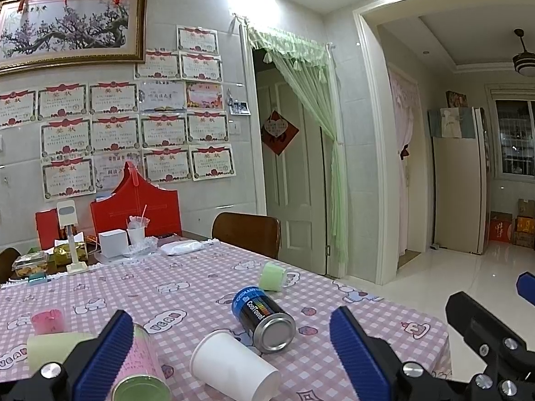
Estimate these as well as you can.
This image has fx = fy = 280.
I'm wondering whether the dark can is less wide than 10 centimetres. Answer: yes
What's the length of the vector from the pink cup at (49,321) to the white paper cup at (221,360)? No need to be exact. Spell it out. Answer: twenty-eight centimetres
